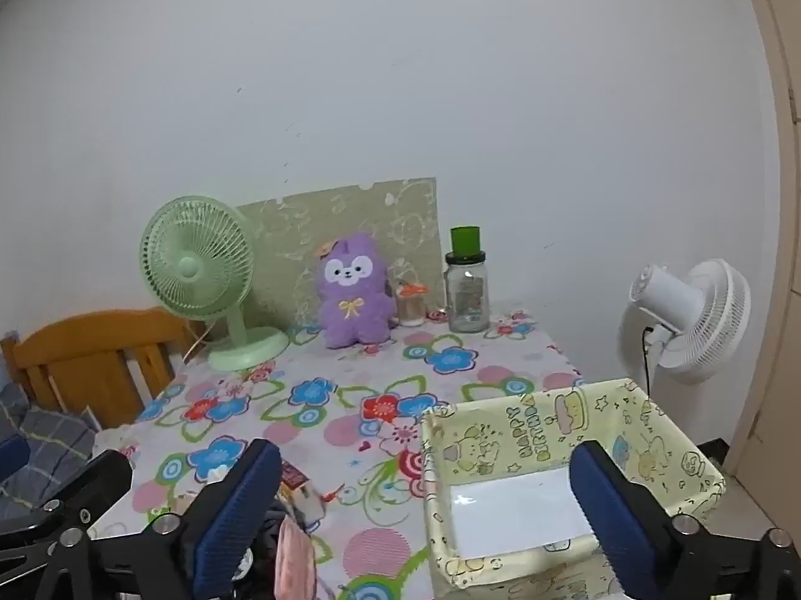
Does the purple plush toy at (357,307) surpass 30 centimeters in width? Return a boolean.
false
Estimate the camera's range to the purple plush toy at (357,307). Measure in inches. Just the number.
26.1
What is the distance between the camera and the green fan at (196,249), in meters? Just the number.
0.507
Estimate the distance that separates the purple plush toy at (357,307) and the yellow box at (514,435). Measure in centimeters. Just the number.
42.3
